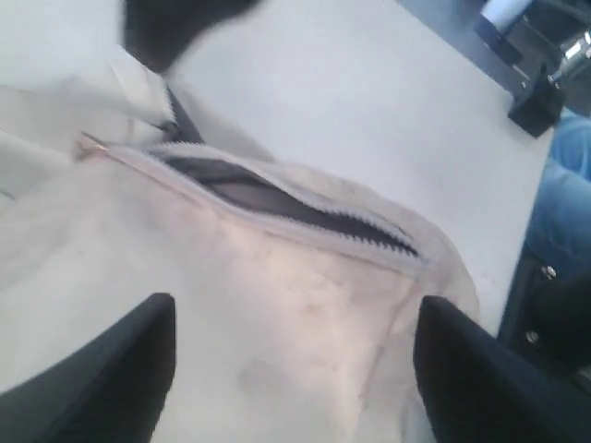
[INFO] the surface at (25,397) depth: 69 millimetres
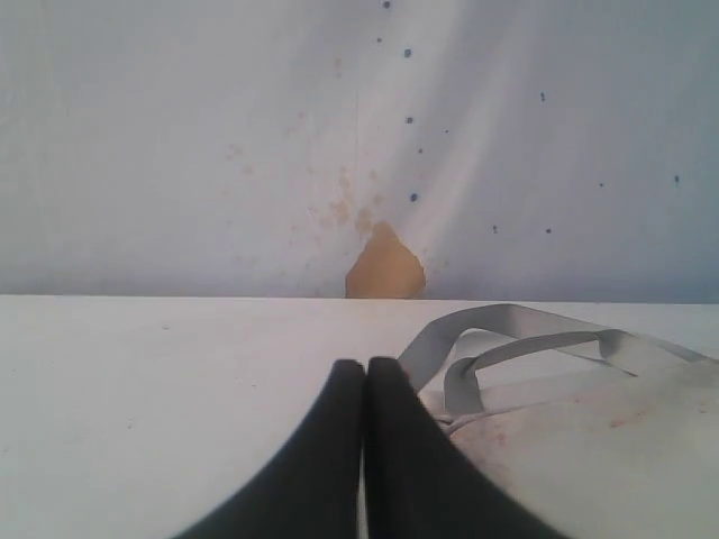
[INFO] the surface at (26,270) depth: 796 millimetres
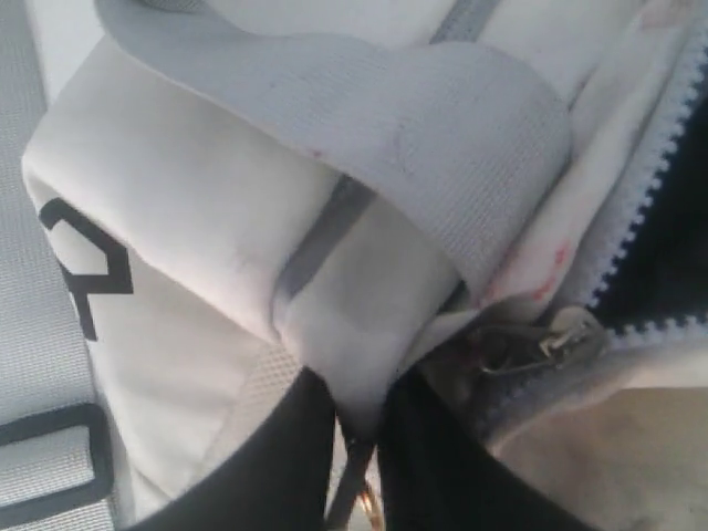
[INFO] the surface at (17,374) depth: 174 millimetres
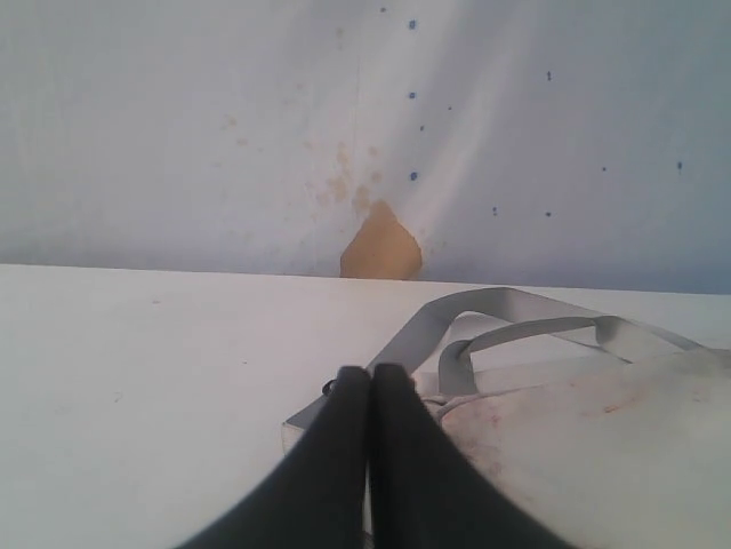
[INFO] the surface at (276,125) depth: 711 millimetres
